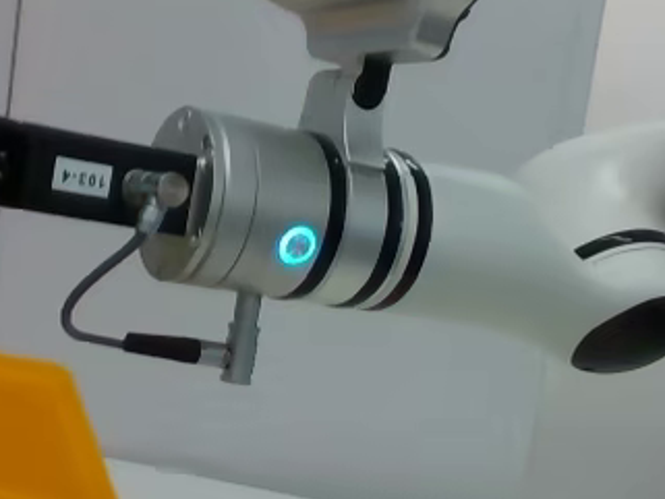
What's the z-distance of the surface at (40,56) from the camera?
89.3 centimetres
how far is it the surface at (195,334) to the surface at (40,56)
22.5 centimetres
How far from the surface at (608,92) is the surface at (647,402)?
57.5 centimetres
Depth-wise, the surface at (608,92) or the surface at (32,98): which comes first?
The surface at (32,98)
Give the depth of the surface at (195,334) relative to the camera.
88.5 centimetres
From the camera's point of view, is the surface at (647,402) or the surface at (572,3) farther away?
The surface at (647,402)
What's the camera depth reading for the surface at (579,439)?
238.6 centimetres
